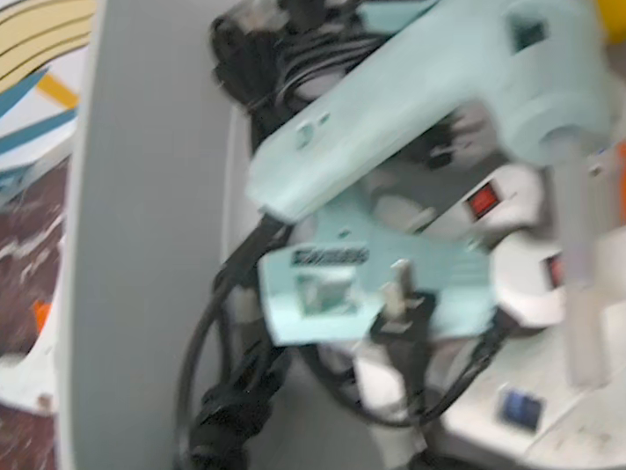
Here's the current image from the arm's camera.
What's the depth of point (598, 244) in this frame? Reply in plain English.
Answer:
I'd say 7 in.
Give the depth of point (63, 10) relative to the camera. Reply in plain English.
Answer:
Roughly 17 in from the viewpoint.
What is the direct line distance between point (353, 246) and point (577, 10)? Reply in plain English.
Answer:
About 5 in apart.
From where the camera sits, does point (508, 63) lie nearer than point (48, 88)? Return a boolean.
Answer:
true
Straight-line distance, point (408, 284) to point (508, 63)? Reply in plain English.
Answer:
Approximately 3 in.
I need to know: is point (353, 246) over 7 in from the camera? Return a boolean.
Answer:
true
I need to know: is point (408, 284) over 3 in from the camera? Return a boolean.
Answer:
true
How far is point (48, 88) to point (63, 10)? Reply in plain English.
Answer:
Somewhere around 3 in.
